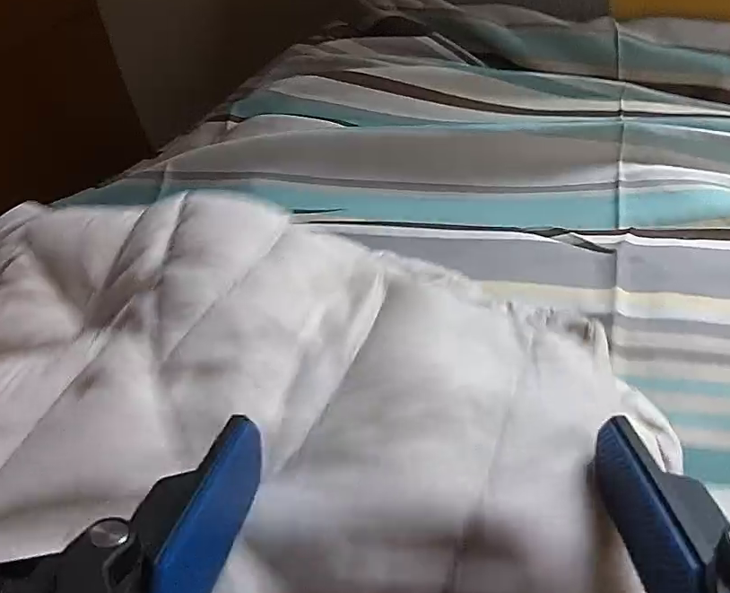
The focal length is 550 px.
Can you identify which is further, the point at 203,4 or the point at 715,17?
the point at 203,4

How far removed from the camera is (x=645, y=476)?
0.086m

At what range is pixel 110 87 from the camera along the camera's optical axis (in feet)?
4.803

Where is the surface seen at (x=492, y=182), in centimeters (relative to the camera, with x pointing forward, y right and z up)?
(39.3, 9.2, 8.3)

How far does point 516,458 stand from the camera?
0.376 feet

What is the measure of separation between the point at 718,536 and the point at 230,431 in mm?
89

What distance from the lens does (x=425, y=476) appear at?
0.113 m

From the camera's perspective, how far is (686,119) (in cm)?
39.8

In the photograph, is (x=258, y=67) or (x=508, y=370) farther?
(x=258, y=67)

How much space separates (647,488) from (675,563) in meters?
0.018

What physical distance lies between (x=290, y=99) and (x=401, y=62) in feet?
0.493

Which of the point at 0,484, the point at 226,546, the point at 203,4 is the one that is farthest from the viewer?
the point at 203,4

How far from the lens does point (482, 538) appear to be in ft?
0.337

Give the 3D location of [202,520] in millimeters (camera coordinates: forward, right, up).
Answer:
(85, -28, -37)

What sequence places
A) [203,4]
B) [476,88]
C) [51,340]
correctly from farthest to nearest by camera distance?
[203,4]
[476,88]
[51,340]

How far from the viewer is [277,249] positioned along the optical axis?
0.576ft

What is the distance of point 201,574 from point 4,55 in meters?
1.470

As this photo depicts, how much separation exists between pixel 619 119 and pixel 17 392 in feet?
1.488

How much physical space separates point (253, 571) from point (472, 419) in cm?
5.9

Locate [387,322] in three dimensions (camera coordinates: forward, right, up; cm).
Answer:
(15.2, 0.6, -0.7)

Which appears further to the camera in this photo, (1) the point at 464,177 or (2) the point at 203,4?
(2) the point at 203,4

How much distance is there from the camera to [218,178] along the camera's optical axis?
46.0 centimetres

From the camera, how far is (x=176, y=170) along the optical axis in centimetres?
48.2
